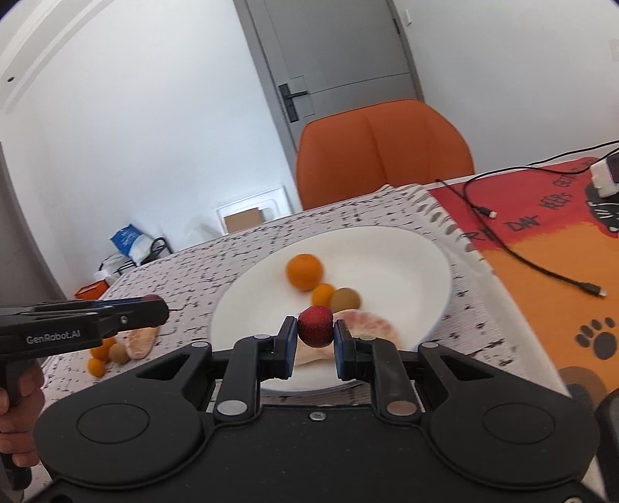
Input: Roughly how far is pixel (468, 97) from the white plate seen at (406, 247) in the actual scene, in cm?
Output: 111.7cm
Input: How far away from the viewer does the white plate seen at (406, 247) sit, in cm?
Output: 26.1cm
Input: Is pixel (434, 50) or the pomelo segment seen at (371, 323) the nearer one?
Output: The pomelo segment seen at (371, 323)
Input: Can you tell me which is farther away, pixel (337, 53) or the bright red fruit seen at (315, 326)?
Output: Pixel (337, 53)
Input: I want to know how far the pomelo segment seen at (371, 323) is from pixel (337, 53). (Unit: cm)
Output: 165.0cm
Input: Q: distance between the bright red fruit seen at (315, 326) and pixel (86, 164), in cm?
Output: 238.7cm
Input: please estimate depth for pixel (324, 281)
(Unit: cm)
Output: 29.4cm
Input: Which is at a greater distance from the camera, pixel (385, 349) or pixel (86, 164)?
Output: Pixel (86, 164)
